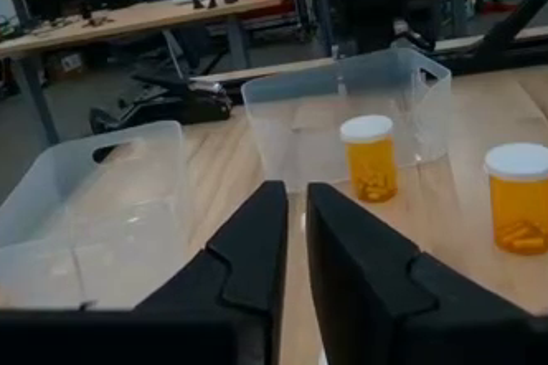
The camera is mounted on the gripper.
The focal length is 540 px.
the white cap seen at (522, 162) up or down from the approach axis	Down.
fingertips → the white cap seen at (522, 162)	30.4 centimetres.
